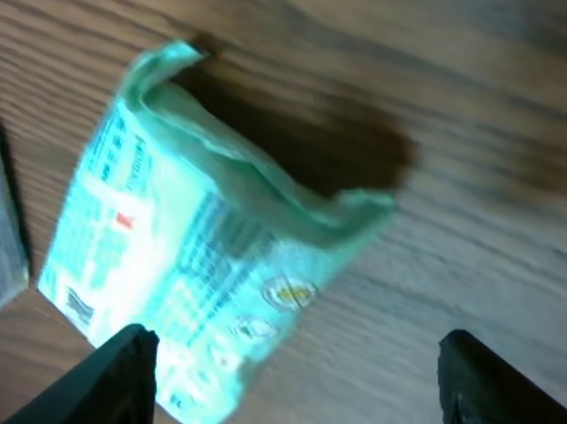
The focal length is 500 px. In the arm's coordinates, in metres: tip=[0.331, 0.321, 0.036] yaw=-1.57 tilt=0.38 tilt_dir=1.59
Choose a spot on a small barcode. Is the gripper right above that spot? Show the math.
Small barcode: at (80, 304)
Spot straight below the gripper: (370, 241)
Gap right in the image ~ -0.082 m
Gap up in the image ~ -0.029 m
Image right, in the arm's axes = (cos(yaw), sin(yaw)) = (cos(-1.57), sin(-1.57)) = (0.001, -1.000)
Image up, in the arm's axes = (-sin(yaw), cos(yaw)) = (1.000, 0.001)
Move = gap right * image right + gap up * image up = -0.082 * (0.001, -1.000) + (-0.029) * (1.000, 0.001) = (-0.029, 0.082) m
New position = tip + move = (0.331, 0.321) + (-0.029, 0.082) = (0.302, 0.403) m
Distance to move = sqrt((-0.029)**2 + 0.082**2) = 0.087 m
Lined up (within 0.02 m)? 0.087 >= 0.02, so no
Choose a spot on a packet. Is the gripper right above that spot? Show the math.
Packet: at (191, 251)
Spot straight below the gripper: (370, 241)
Gap right in the image ~ -0.035 m
Gap up in the image ~ 0.006 m
Image right, in the arm's axes = (cos(yaw), sin(yaw)) = (cos(-1.57), sin(-1.57)) = (0.001, -1.000)
Image up, in the arm's axes = (-sin(yaw), cos(yaw)) = (1.000, 0.001)
Move = gap right * image right + gap up * image up = -0.035 * (0.001, -1.000) + 0.006 * (1.000, 0.001) = (0.006, 0.035) m
New position = tip + move = (0.331, 0.321) + (0.006, 0.035) = (0.337, 0.356) m
Distance to move = sqrt(0.006**2 + 0.035**2) = 0.036 m
Lined up (within 0.02 m)? 0.036 >= 0.02, so no
